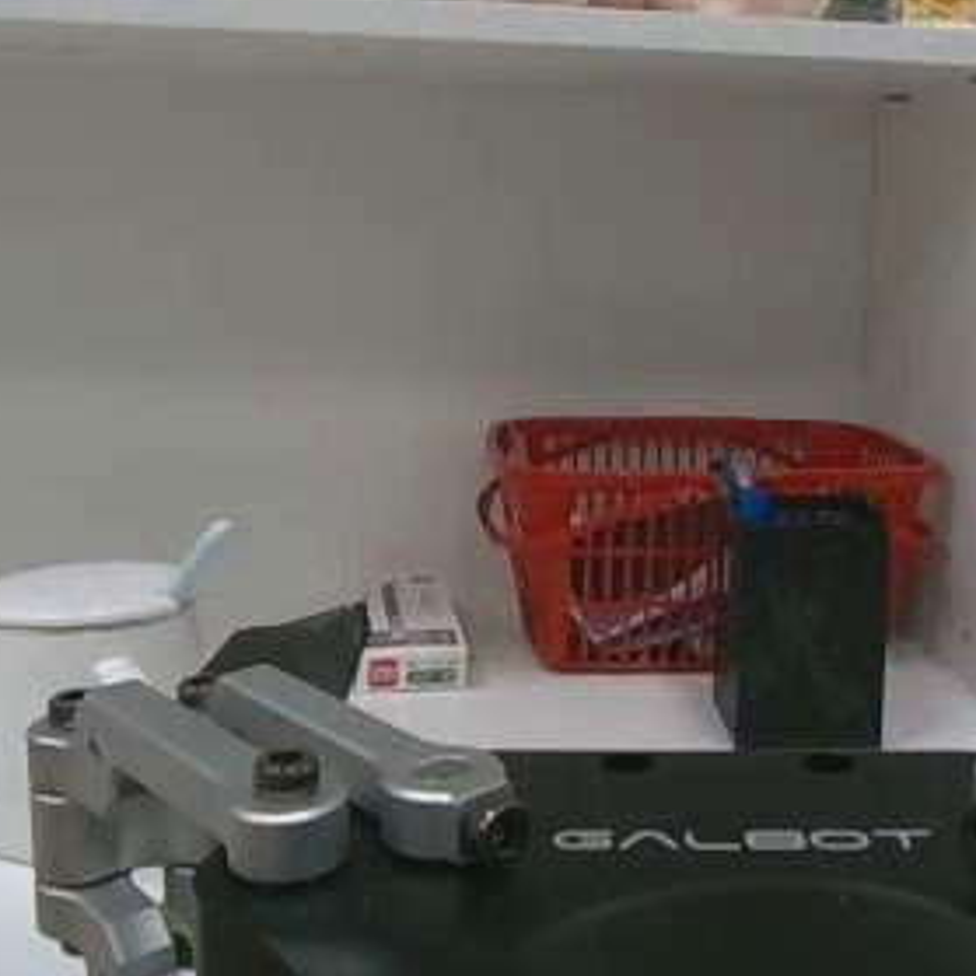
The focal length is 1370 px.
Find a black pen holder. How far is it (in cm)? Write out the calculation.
Pixel: (802, 617)
Edges: (721, 616), (885, 624)
Apparent span = √((885 - 721)² + (624 - 616)²) = 164 px
True span ≈ 7.6 cm
Depth = focal length × true span / apparent span = 1370 × 7.6 / 164 = 63.5 cm
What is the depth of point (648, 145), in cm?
87.8
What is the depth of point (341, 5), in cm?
53.1
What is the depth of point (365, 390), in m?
0.86
